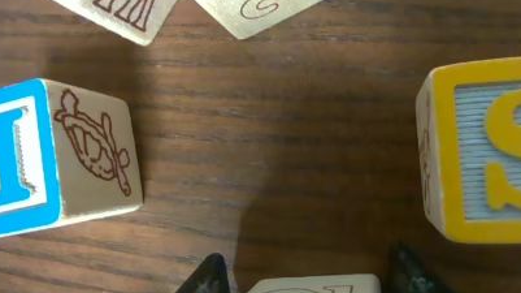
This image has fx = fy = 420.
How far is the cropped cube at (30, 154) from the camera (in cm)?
8.8
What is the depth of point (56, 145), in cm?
8.4
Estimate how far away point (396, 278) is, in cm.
8.8
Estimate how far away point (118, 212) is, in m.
0.106
